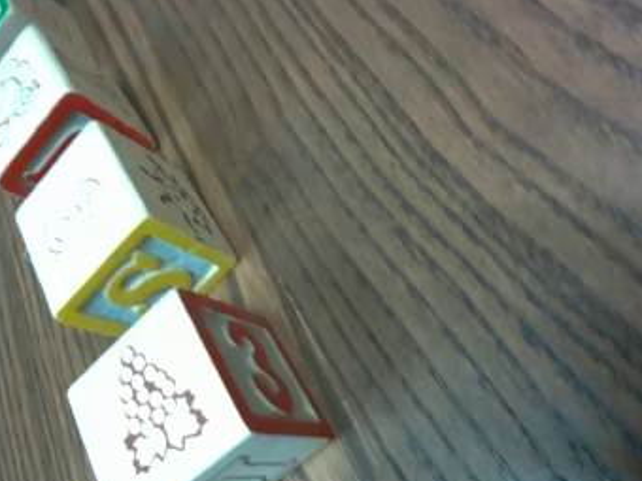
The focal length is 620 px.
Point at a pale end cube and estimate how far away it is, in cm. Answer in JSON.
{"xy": [199, 419], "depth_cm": 9.5}
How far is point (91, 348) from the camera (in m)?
0.157
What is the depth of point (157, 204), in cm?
11.7
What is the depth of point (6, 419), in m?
0.172
